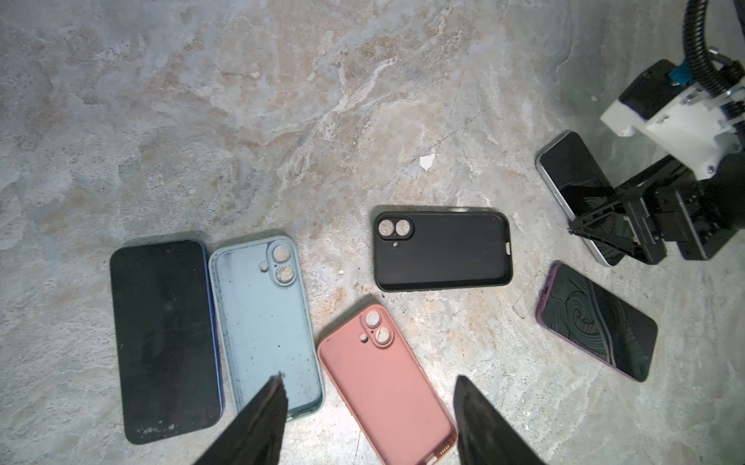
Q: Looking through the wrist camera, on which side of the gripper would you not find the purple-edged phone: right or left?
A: Left
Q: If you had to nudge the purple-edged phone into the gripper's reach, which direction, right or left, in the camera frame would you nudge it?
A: Left
